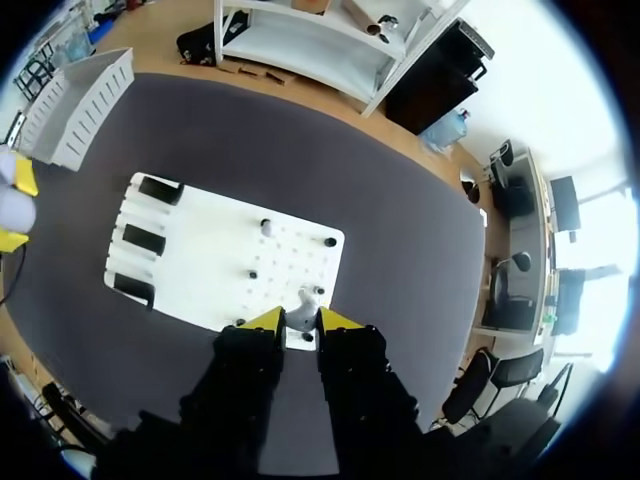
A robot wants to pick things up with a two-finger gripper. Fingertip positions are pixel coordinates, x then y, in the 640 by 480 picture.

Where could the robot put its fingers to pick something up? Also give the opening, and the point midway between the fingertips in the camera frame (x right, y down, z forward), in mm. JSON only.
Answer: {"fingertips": [[244, 215], [289, 237]], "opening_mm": 59, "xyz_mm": [-47, -8, 242]}

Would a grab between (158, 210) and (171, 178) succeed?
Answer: Yes

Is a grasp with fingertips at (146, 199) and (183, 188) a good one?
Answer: No

